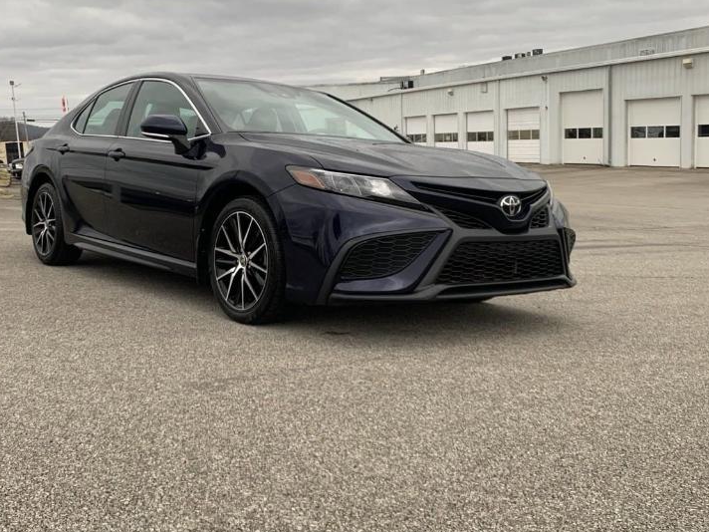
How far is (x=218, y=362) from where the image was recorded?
382cm

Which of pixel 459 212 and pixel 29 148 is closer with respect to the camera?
pixel 459 212

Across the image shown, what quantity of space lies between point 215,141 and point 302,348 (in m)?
1.51

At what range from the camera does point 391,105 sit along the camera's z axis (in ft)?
173

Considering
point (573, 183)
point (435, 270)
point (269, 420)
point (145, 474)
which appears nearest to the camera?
point (145, 474)

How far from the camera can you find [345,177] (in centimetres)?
426

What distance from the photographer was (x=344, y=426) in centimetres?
300

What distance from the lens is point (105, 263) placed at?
6957 millimetres

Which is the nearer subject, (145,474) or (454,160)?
(145,474)

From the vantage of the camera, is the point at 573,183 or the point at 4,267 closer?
the point at 4,267

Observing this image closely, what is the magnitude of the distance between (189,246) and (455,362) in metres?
1.93

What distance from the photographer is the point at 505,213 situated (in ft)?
14.4

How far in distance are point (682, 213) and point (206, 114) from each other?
11631 millimetres

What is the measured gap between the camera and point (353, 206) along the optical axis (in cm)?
417

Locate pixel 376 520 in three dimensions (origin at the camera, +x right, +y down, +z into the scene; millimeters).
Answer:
(59, 695, 2266)

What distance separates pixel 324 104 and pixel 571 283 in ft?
7.57

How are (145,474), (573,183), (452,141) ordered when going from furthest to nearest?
(452,141), (573,183), (145,474)

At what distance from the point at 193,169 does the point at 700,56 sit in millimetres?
31550

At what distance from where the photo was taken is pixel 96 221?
5.97 meters

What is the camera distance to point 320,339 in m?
4.34

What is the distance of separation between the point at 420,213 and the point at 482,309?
138 cm

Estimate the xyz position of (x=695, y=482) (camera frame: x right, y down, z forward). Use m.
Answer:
(1.03, 0.66, 2.59)

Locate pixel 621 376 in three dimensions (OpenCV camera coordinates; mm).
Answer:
(1191, 489, 3763)
